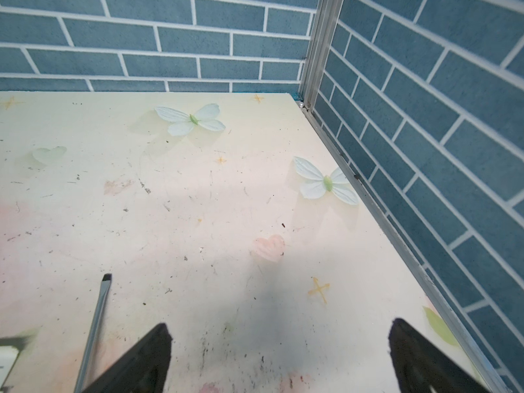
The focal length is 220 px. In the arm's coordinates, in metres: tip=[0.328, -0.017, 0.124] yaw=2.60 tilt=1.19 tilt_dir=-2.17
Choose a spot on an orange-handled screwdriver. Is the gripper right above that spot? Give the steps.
Orange-handled screwdriver: at (94, 327)
Where the gripper would land: (254, 372)
Error right in the image ≈ -0.128 m
Error up in the image ≈ 0.025 m
Image right, in the arm's axes = (cos(yaw), sin(yaw)) = (cos(2.60), sin(2.60)) = (-0.857, 0.516)
Image up, in the arm's axes = (-sin(yaw), cos(yaw)) = (-0.516, -0.857)
Move = error right × image right + error up × image up = -0.128 × (-0.857, 0.516) + 0.025 × (-0.516, -0.857) = (0.097, -0.087) m
New position = tip + move = (0.328, -0.017) + (0.097, -0.087) = (0.425, -0.104) m
Length of the move = √(0.097² + (-0.087)²) = 0.130 m
Lined up (within 0.02 m)? 0.130 ≥ 0.02, so no
